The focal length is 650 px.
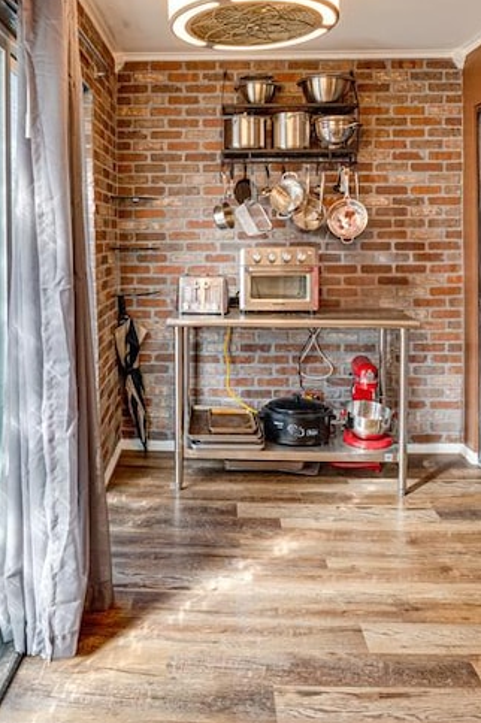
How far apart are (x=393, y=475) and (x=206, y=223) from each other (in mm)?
1760

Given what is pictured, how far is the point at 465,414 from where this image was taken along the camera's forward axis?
4.08 m

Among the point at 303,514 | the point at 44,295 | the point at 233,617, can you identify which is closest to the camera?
the point at 44,295

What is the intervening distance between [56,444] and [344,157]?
257 centimetres

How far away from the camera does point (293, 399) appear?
381 centimetres

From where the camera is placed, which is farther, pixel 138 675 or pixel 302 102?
pixel 302 102

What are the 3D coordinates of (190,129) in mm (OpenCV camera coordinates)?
(-300, -1396, 3694)

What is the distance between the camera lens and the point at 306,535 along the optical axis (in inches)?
121

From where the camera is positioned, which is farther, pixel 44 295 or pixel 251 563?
pixel 251 563

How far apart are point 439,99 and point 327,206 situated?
0.94 metres

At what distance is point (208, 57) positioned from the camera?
3582 mm

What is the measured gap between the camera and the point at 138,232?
3.82 m

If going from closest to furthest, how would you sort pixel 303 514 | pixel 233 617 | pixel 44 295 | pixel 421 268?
1. pixel 44 295
2. pixel 233 617
3. pixel 303 514
4. pixel 421 268

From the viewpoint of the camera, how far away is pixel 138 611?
2.45 meters

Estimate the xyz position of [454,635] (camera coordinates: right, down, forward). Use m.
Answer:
(0.70, 0.87, 2.41)

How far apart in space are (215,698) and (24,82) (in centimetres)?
188

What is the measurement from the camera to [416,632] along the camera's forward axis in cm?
241

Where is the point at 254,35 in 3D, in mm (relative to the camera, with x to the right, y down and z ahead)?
(51, -1116, 2065)

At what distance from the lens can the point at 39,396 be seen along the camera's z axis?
6.53 ft

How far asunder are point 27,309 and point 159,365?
6.72ft

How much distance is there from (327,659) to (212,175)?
8.38 feet

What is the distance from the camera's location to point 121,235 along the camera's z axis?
12.5 ft

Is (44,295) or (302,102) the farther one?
(302,102)
